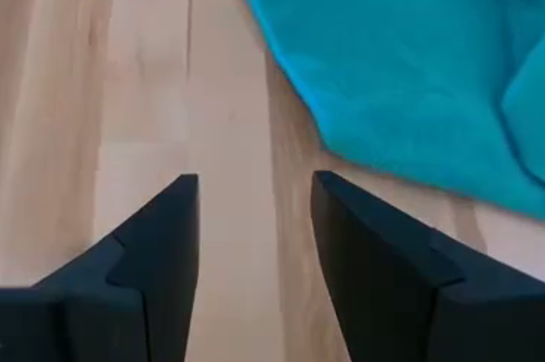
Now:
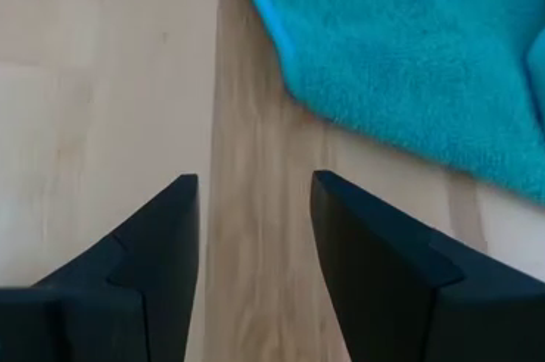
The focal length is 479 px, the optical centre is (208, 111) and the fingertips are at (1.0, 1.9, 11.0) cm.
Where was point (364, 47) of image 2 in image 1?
[376, 110]
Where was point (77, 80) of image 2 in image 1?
[176, 150]
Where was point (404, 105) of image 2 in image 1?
[409, 148]
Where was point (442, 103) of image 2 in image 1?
[438, 145]
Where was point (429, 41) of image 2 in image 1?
[425, 102]
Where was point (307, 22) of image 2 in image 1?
[332, 95]
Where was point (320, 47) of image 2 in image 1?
[344, 112]
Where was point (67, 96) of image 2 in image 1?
[171, 162]
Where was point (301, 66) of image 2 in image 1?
[331, 127]
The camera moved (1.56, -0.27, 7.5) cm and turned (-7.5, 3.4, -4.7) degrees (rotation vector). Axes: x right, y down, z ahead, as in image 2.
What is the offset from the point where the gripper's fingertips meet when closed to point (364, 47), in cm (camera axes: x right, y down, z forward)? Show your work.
Same point in image 1: (376, 110)
Lens distortion: small
Without the rotation = (376, 110) rotated by (7.5, -3.4, 4.7) degrees = (348, 60)
Parallax in x = 348 − 364 = -16 px
Pixels from centre = 348 − 208 = 140 px
Depth = (focal length × move right − pixels from centre × move ahead) / parallax = (479 × 1.56 − 140 × 7.5) / (-16) = (747.24 − 1050) / (-16) = -302.76 / (-16) = 18.9 cm
Right of the camera = (x − centre x) × depth / focal length = (364 − 208) × 18.9 / 479 = 6.2 cm
Down from the camera = (y − centre y) × depth / focal length = (47 − 111) × 18.9 / 479 = -2.5 cm
Offset = (right, down, depth) − fingertips = (6.2, -2.5, 18.9) − (1.0, 1.9, 11.0) = (5.2, -4.4, 7.9) cm
Would the fingertips close on that exact spot? no
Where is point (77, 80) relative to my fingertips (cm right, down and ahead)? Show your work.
Same point in image 1: (176, 150)
Lens distortion: small
Without the rotation = (176, 150) rotated by (7.5, -3.4, 4.7) degrees = (147, 83)
Parallax in x = 147 − 77 = 70 px
Pixels from centre = 147 − 208 = -61 px
Depth = (focal length × move right − pixels from centre × move ahead) / parallax = (479 × 1.56 − (-61) × 7.5) / 70 = (747.24 − (-457.5)) / 70 = 1204.74 / 70 = 17.2 cm
Right of the camera = (x − centre x) × depth / focal length = (77 − 208) × 17.2 / 479 = -4.7 cm
Down from the camera = (y − centre y) × depth / focal length = (80 − 111) × 17.2 / 479 = -1.1 cm
Offset = (right, down, depth) − fingertips = (-4.7, -1.1, 17.2) − (1.0, 1.9, 11.0) = (-5.7, -3.0, 6.2) cm
Would the fingertips close on that exact spot? no
